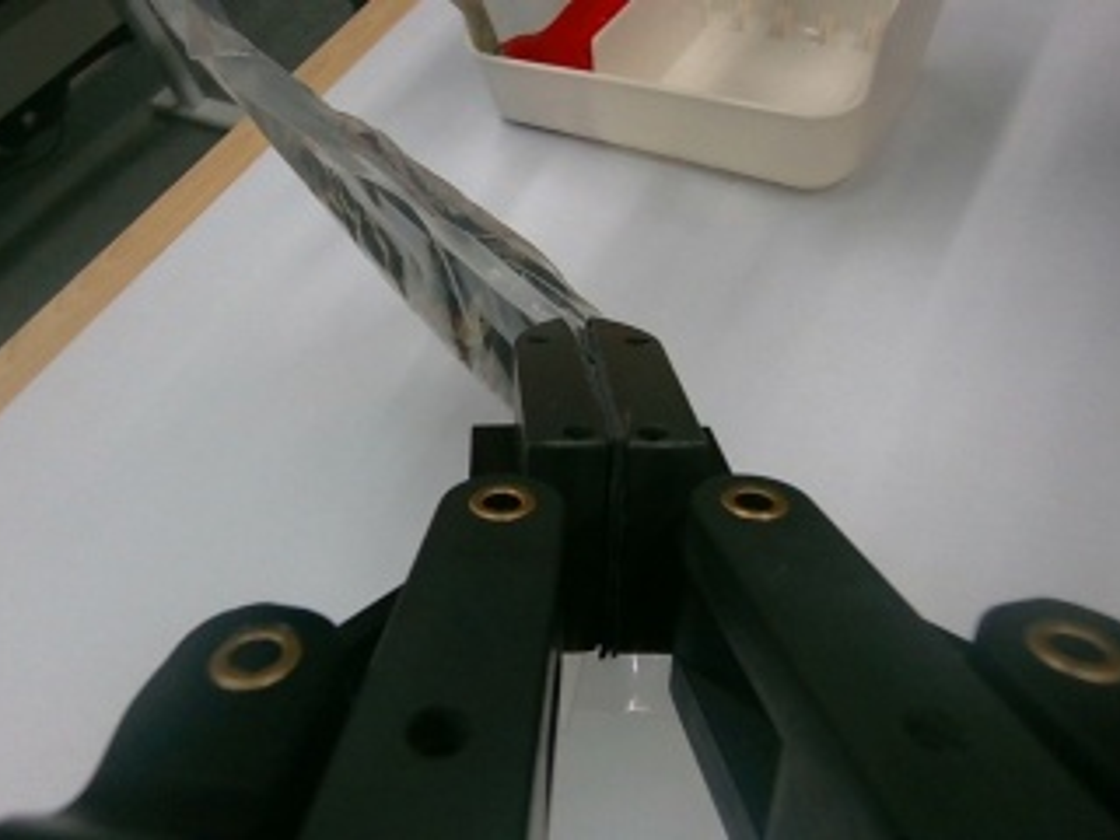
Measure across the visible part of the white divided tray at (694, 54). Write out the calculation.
Physical size ~ 22.0 cm
Edge pixels: (491, 94), (908, 94)
Size in the image = 908 - 491 = 417 px
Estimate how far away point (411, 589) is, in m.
0.066
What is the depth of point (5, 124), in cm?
181.9
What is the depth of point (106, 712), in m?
0.298
